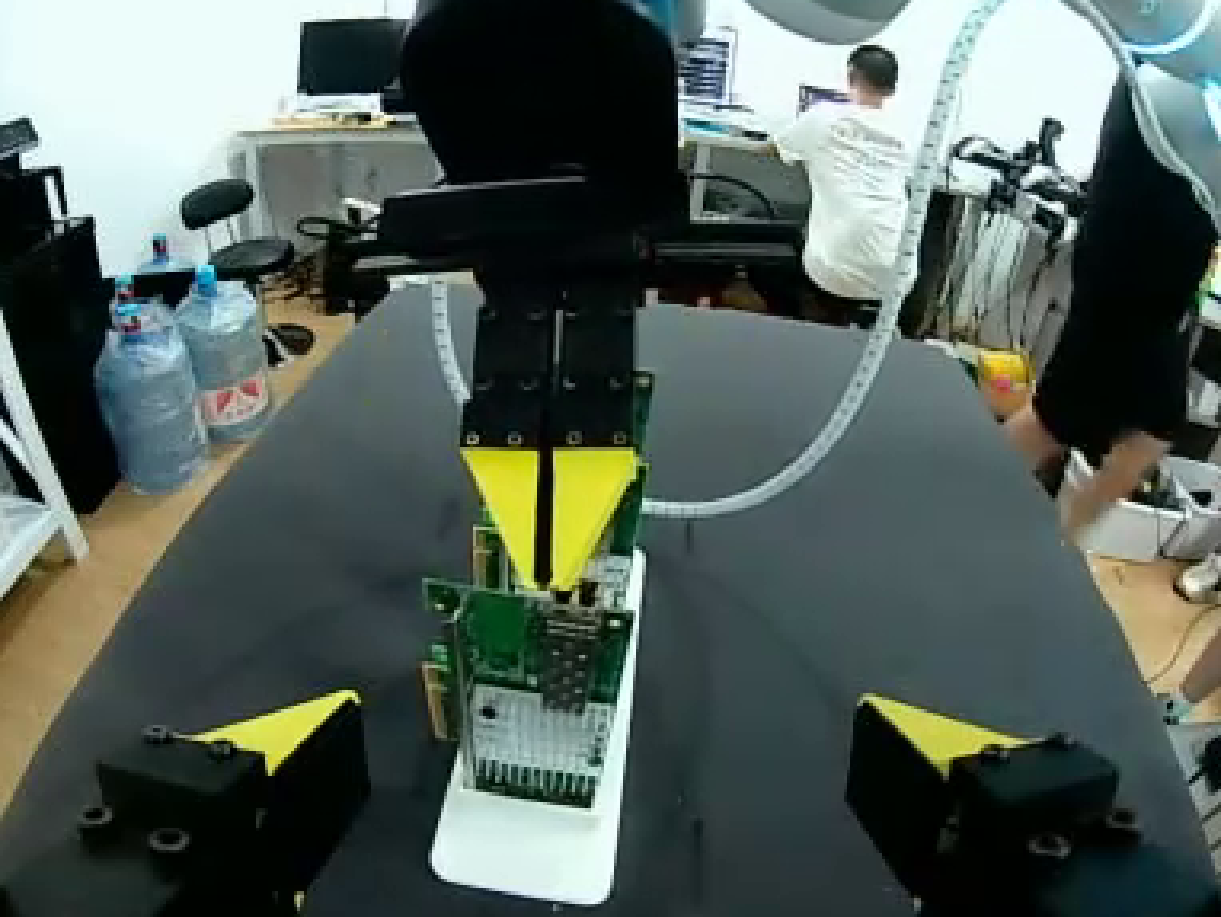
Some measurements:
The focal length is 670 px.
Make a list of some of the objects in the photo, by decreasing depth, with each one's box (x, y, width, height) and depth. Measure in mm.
- black computer monitor: [297, 19, 109, 77], 2370 mm
- black stool: [179, 179, 137, 185], 1876 mm

